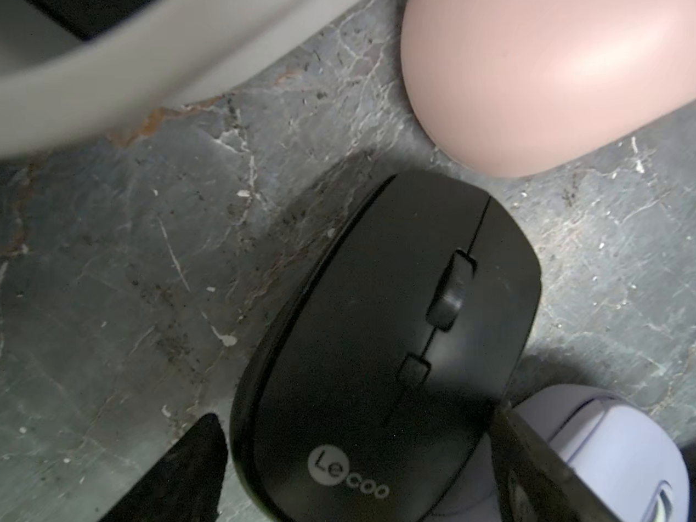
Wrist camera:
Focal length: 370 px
Query: If this photo were rotated 90 degrees counterclockwise, would the pink mouse at [577, 23] be below or above the black mouse at [373, 384]?
Result: above
Query: Suppose the black mouse at [373, 384] is centered in the frame; which way should the camera turn to center the pink mouse at [577, 23] instead, right or left?
Result: right
